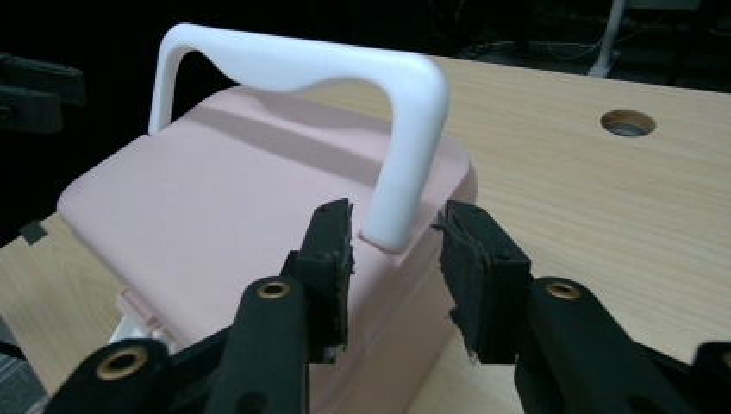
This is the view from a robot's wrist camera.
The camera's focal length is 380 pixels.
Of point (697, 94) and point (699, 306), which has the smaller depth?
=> point (699, 306)
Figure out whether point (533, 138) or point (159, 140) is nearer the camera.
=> point (159, 140)
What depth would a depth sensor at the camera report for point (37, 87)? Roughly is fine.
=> ~25 cm
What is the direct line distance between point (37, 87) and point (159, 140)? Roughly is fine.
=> ~10 cm
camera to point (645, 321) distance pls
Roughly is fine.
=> ~26 cm
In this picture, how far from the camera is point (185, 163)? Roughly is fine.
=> ~21 cm
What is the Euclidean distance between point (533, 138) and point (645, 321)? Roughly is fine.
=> ~21 cm
